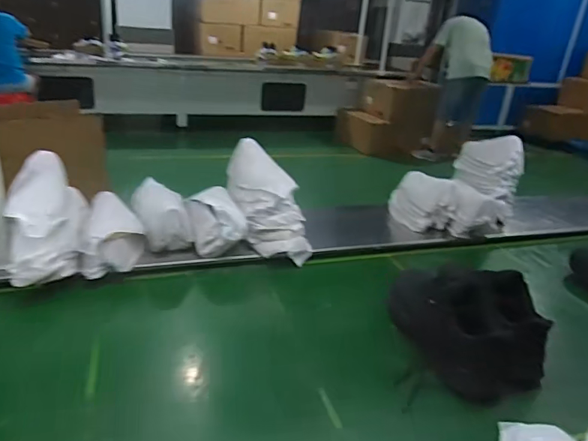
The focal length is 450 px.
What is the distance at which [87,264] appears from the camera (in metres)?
0.87

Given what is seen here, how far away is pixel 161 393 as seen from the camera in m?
0.94

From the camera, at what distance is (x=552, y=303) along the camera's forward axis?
0.98 meters

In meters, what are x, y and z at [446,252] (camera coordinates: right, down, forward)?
(0.362, 0.075, 1.103)

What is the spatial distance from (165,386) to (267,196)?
1.478 ft

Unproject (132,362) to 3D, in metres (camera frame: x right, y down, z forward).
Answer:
(-0.338, 0.297, 0.937)

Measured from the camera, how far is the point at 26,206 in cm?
84.6

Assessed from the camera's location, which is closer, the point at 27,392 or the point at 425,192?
the point at 27,392

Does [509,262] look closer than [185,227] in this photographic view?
No

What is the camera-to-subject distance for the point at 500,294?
77.8 centimetres

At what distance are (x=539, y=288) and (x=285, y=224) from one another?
565 millimetres

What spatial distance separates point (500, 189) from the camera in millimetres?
1155

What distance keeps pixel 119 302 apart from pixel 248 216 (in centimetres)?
32.2

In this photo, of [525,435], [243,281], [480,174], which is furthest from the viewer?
[480,174]

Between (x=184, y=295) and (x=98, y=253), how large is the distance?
0.617 ft

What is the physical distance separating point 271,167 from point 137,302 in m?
0.42

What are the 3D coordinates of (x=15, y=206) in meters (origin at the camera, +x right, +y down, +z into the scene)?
(-0.535, -0.026, 0.837)

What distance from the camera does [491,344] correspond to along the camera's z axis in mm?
681

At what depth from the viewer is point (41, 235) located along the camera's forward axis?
0.79 metres

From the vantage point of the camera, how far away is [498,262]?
44.14 inches

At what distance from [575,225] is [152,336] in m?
1.09

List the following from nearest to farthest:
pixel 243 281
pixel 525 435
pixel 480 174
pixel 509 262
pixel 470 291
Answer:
pixel 525 435 < pixel 470 291 < pixel 243 281 < pixel 509 262 < pixel 480 174
